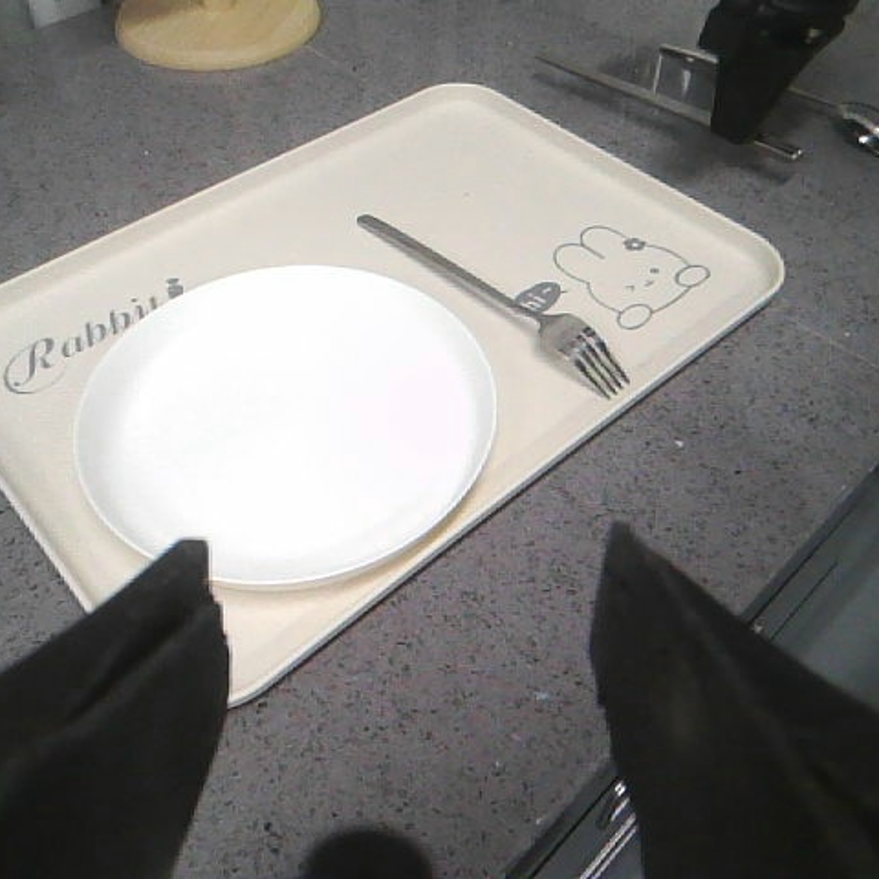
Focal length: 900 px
How wide is the round white plate at x=293, y=416, so I know how far to open the claw? Roughly is fine. Reply in plain English.
Answer: 18 cm, roughly.
Who is nearer to the camera, the round white plate at x=293, y=416 or the spoon at x=867, y=127? Reply in plain English.
Answer: Going with the round white plate.
